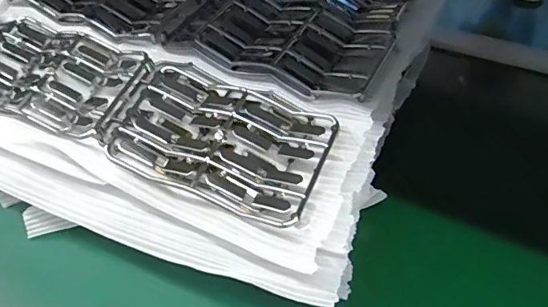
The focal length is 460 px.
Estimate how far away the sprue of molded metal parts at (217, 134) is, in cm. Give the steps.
Edge pixels: (109, 105), (317, 180)
Actual span ≈ 16.2 cm
Span in pixels = √((317 - 109)² + (180 - 105)²) = 221 px
Distance = focal length × actual span / span in pixels = 460 × 16.2 / 221 = 33.7 cm
